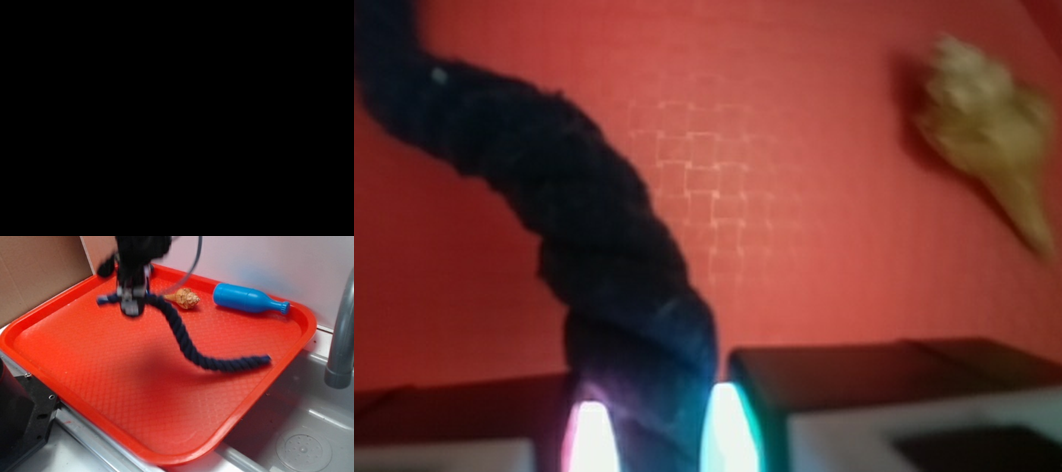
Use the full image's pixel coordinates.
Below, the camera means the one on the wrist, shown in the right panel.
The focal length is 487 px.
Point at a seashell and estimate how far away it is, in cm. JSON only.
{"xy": [992, 131], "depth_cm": 12.0}
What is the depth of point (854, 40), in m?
0.136
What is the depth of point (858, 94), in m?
0.139
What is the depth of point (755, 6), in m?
0.132
